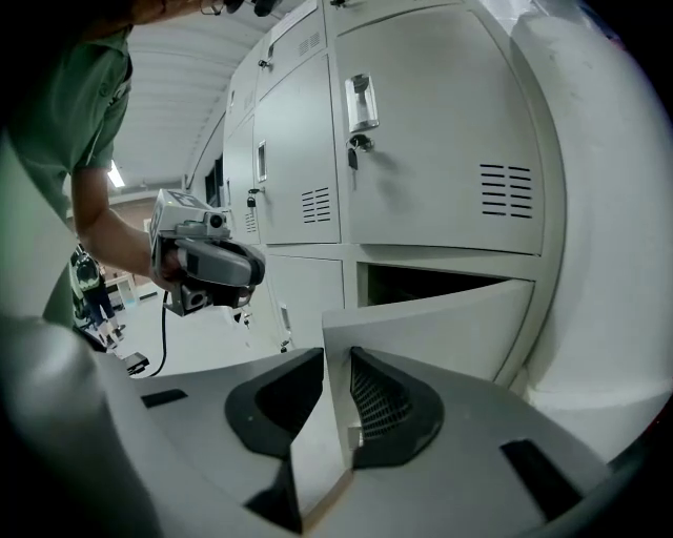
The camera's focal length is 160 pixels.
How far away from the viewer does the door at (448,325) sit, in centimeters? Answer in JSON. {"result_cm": 10.6}
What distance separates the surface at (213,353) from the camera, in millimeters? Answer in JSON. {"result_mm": 1166}
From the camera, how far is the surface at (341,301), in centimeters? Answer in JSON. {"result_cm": 30.9}
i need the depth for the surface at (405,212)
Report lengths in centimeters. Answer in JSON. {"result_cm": 18.4}
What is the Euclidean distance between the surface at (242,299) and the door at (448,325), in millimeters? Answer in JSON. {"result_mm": 233}
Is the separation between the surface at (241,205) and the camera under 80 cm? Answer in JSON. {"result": true}
